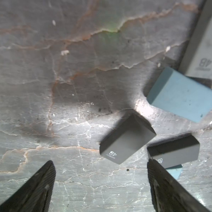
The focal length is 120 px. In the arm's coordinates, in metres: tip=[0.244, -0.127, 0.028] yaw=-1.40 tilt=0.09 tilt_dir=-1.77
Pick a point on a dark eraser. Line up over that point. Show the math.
Dark eraser: at (126, 141)
Spot straight below the gripper: (100, 157)
Gap right in the image ≈ 0.021 m
Gap up in the image ≈ 0.017 m
Image right, in the arm's axes = (cos(yaw), sin(yaw)) = (cos(-1.40), sin(-1.40)) = (0.170, -0.985)
Image up, in the arm's axes = (-sin(yaw), cos(yaw)) = (0.985, 0.170)
Move = gap right * image right + gap up * image up = 0.021 * (0.170, -0.985) + 0.017 * (0.985, 0.170) = (0.020, -0.018) m
Goal = tip + move = (0.244, -0.127) + (0.020, -0.018) = (0.264, -0.145) m
Length of the move = sqrt(0.020^2 + (-0.018)^2) = 0.027 m
Lined up before moving (within 0.02 m)? 0.027 >= 0.02, so no
